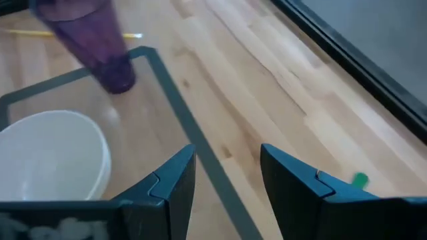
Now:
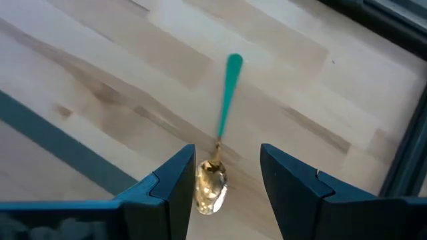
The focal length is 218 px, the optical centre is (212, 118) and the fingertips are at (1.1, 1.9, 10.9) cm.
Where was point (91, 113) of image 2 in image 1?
[245, 164]
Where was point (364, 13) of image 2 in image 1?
out of view
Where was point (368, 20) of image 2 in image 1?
out of view
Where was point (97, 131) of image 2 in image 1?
[243, 177]
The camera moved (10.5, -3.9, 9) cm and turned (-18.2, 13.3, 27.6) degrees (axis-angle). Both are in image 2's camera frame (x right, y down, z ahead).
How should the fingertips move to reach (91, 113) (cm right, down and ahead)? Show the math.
Match in image 1: (245, 164)
Lens distortion: small
Corrected for the turn = (245, 164) rotated by (18.2, -13.3, -27.6) degrees = (196, 88)
Shift in x = 196 − 91 = 105 px
Pixels from centre = 196 − 212 = -16 px
Depth = (focal length × move right − pixels from centre × move ahead) / shift = (218 × 10.5 − (-16) × 9) / 105 = (2289 − (-144)) / 105 = 2433 / 105 = 23.2 cm
Right of the camera = (x − centre x) × depth / focal length = (91 − 212) × 23.2 / 218 = -12.9 cm
Down from the camera = (y − centre y) × depth / focal length = (113 − 118) × 23.2 / 218 = -0.5 cm
Offset = (right, down, depth) − fingertips = (-12.9, -0.5, 23.2) − (1.1, 1.9, 10.9) = (-14.0, -2.4, 12.3) cm
Between the fingers? no
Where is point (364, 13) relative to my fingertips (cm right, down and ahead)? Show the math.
Match in image 1: out of view, so can't triangulate
Estimated depth ≈ 25.1 cm
Right of the camera ≈ 17.8 cm
Down from the camera ≈ -12.3 cm
Offset = (right, down, depth) − fingertips = (17.8, -12.3, 25.1) − (1.1, 1.9, 10.9) = (16.7, -14.2, 14.2) cm
Between the fingers? no
